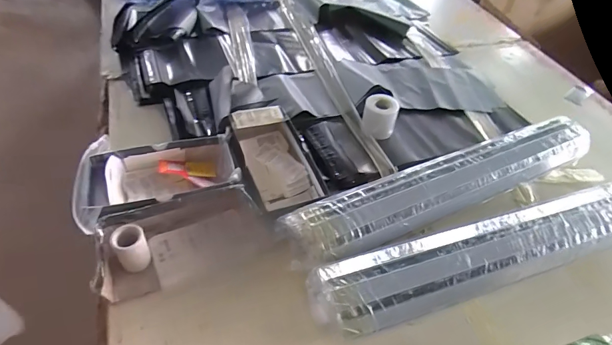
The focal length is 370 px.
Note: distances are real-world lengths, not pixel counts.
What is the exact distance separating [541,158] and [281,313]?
1.758 ft

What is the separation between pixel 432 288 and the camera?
1.560 ft

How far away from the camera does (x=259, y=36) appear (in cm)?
95.1

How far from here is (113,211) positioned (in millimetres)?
526

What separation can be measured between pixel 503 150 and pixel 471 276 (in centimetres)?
27.5

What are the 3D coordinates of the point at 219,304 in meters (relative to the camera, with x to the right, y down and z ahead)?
(-0.116, 0.177, 0.500)

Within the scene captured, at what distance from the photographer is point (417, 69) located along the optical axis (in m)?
0.898

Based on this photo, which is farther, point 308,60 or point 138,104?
point 308,60

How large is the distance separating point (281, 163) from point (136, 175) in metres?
0.240

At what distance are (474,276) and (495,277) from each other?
0.036m

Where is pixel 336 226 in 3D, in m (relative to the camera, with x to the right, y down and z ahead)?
(0.042, 0.074, 0.516)

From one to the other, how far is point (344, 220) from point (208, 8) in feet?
2.412

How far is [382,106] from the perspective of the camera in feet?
2.352

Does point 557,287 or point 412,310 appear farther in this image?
point 557,287

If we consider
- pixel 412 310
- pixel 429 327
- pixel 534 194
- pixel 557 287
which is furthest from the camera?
pixel 534 194

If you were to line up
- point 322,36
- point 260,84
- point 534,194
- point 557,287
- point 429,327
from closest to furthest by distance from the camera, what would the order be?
point 429,327
point 557,287
point 534,194
point 260,84
point 322,36

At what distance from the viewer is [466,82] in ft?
2.982

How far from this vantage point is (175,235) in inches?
22.03

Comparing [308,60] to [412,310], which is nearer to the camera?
[412,310]

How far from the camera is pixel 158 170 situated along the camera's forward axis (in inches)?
24.25

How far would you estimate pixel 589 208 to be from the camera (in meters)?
0.590

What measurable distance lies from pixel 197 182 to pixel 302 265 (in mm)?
220

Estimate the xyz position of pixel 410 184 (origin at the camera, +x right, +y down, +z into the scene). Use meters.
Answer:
(0.164, 0.018, 0.583)
